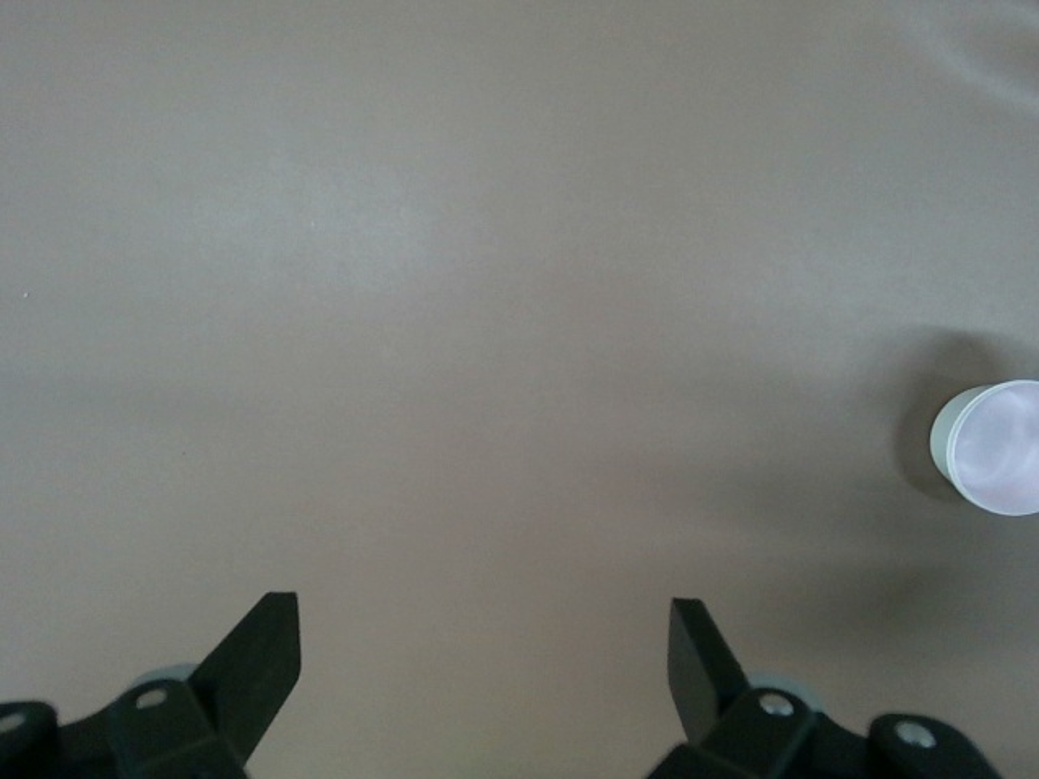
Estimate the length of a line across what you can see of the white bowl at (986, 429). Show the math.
Actual size ≈ 10.8 cm
Opposite edges: (984, 387), (984, 508)
Size in the image = 508 - 387 = 121 px
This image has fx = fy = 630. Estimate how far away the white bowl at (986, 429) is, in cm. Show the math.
Depth = focal length · actual size / size in the image = 630 · 10.8 / 121 = 56.2 cm
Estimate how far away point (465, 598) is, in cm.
61.8
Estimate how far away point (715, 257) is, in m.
0.57
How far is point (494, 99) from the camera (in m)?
0.56
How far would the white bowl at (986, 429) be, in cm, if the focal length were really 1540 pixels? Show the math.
Depth = focal length · actual size / size in the image = 1540 · 10.8 / 121 = 137.5 cm
